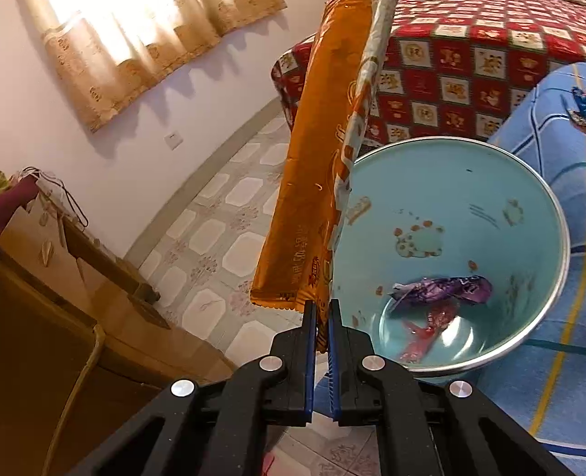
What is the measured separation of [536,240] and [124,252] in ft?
5.505

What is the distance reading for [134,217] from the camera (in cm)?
138.9

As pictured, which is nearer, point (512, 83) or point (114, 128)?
point (512, 83)

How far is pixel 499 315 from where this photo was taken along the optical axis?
0.264m

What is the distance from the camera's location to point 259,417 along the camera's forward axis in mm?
61

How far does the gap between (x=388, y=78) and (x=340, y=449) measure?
1020 mm

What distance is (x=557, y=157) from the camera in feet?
0.551

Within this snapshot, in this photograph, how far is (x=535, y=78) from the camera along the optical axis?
0.388 metres

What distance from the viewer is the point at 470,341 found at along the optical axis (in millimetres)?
291

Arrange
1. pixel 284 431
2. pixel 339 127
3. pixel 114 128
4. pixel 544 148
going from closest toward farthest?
pixel 339 127 → pixel 544 148 → pixel 284 431 → pixel 114 128

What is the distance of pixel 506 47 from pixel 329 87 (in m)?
0.670

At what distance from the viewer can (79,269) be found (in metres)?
0.417

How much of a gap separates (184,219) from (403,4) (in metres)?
1.576

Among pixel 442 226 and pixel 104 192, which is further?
pixel 104 192

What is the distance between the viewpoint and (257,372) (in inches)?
2.99

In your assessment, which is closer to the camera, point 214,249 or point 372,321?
point 372,321

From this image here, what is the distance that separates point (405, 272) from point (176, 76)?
155.7cm

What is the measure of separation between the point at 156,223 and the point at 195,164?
0.414 metres

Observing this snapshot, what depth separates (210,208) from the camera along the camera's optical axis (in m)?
1.474

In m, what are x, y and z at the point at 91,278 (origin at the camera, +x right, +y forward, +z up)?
(-0.386, 0.434, -0.076)

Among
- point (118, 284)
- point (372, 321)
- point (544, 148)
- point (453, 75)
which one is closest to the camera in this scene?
point (544, 148)

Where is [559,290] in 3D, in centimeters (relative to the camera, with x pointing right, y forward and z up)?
(15.9, 11.1, -3.2)

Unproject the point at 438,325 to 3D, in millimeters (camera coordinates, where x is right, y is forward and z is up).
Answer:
(188, 322, -116)
